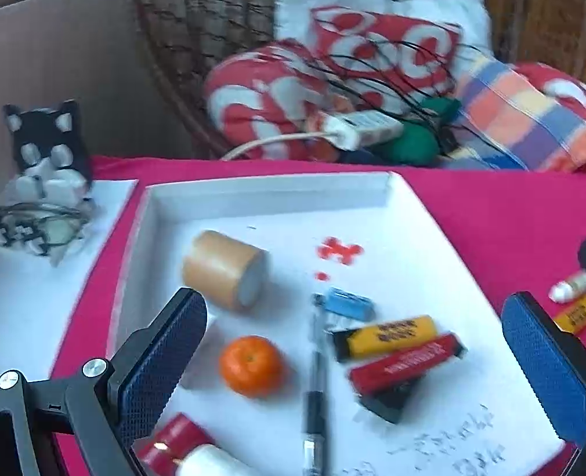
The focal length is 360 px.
Between the surface at (425, 84) and the surface at (251, 319), the object deeper in the scene is the surface at (425, 84).
The surface at (361, 469) sits 7 inches from the camera.
The surface at (93, 298) has a depth from the camera of 11 inches.
The depth of the surface at (496, 83) is 23 inches.
